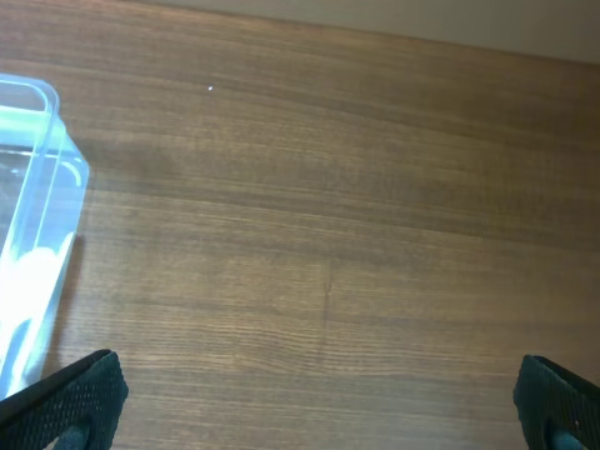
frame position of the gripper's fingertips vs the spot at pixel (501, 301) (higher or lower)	lower
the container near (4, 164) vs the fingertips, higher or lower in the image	higher
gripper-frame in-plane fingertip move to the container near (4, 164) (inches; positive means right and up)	-11.3, -1.2
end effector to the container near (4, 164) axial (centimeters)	27.9
